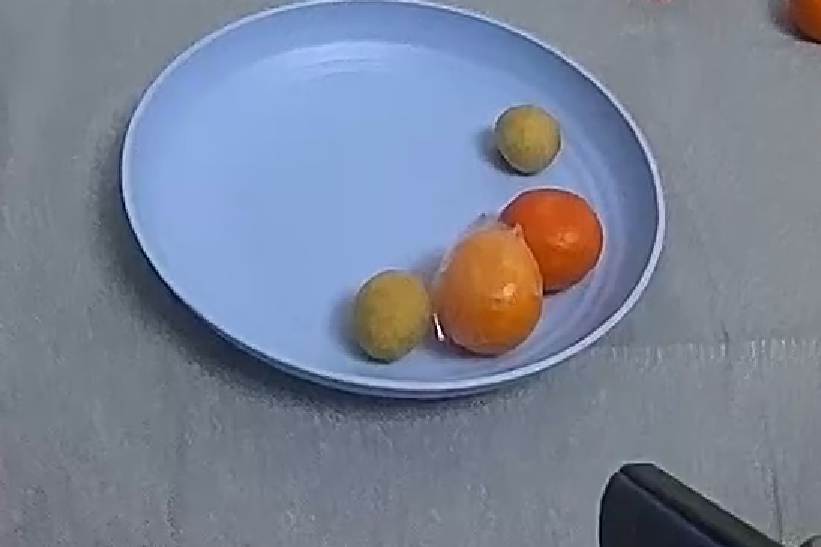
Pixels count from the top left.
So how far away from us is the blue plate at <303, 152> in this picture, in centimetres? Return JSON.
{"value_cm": 43.3}

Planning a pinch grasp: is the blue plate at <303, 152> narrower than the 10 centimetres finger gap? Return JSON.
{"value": false}

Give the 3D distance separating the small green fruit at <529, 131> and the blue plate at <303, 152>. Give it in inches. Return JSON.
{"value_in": 3.4}

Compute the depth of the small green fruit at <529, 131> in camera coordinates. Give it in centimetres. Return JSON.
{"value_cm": 42.0}

